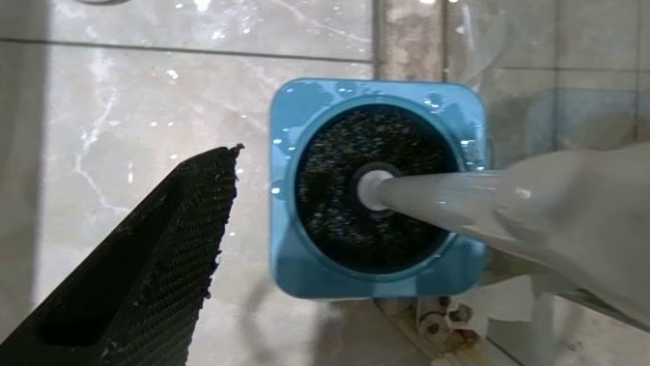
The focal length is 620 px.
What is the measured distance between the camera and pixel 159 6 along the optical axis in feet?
1.512

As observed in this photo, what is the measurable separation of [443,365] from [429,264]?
0.130 m

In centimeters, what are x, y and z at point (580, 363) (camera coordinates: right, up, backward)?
(9.2, -6.5, -21.1)

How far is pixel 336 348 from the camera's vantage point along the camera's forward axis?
1.519ft

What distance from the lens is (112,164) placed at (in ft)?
1.492

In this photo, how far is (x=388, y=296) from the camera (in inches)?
11.35

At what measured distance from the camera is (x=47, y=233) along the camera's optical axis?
0.451m

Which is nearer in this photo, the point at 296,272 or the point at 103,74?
the point at 296,272

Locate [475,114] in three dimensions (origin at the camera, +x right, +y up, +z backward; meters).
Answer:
(0.070, 0.032, -0.283)

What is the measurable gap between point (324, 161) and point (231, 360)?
0.230 meters

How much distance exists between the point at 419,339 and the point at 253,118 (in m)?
0.198

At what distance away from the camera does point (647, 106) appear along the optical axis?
45.0cm

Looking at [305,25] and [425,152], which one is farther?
[305,25]

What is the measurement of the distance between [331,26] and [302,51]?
2.9cm

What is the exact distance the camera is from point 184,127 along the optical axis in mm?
459

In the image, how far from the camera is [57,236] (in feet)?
1.478

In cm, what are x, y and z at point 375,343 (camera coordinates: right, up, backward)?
(3.9, -12.1, -46.5)

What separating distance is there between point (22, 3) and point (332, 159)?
11.36 inches

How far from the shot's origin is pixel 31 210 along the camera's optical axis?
450mm

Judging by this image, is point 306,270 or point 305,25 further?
point 305,25

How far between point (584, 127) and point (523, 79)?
0.061 m
